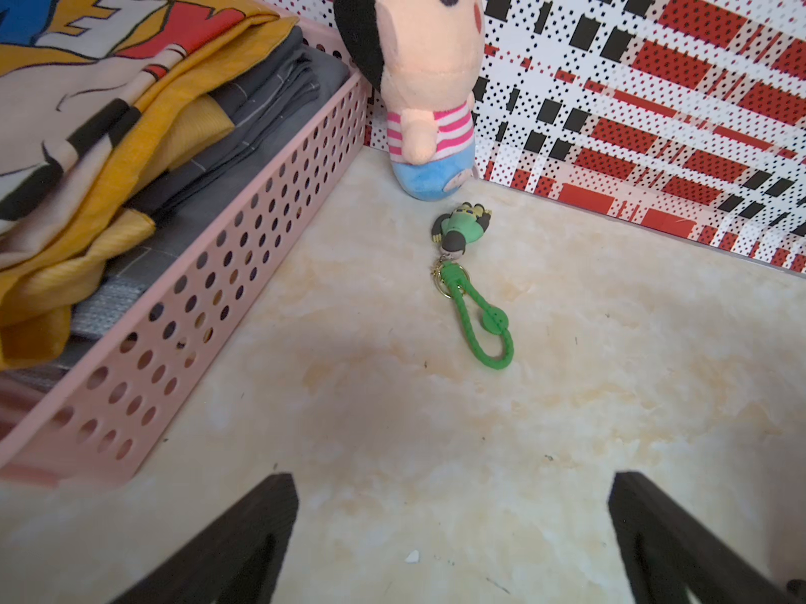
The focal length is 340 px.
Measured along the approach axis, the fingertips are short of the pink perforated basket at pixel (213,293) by 10.0 cm.
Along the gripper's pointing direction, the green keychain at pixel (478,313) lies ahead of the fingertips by 17.7 cm.
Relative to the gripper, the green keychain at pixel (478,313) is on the right.
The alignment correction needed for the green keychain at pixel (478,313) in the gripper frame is 2.1 cm right and 4.6 cm down.
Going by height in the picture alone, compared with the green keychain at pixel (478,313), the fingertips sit lower.
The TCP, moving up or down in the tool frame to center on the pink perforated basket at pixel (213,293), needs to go 0.9 cm up.
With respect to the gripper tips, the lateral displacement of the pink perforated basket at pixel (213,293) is 12.7 cm left.
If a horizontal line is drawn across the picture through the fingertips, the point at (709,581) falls below it.
